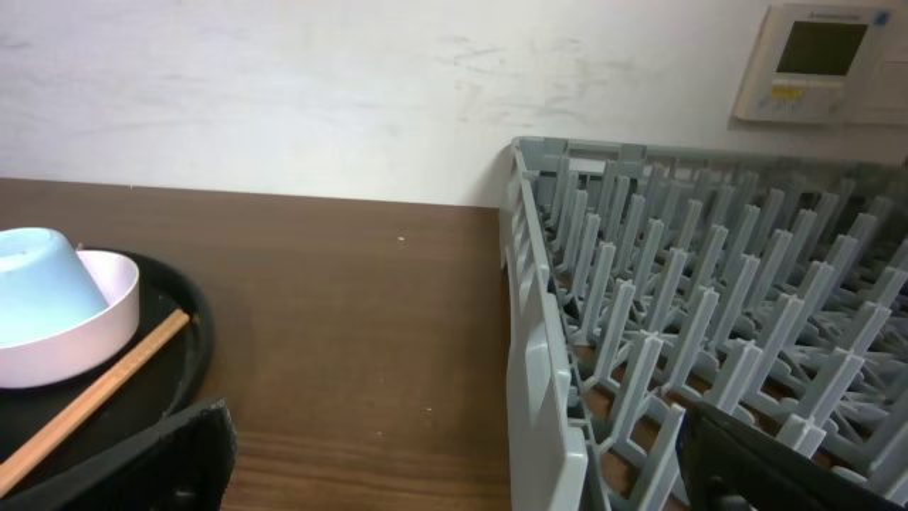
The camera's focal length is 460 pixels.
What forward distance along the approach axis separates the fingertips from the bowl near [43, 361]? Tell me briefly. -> The bowl near [43, 361]: 16.7 centimetres.
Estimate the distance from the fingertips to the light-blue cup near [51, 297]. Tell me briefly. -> That's about 33.8 centimetres.
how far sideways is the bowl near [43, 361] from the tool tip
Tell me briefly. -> I'd say 26.6 centimetres left.
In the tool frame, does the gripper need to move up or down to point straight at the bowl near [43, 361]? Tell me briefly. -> Go down.
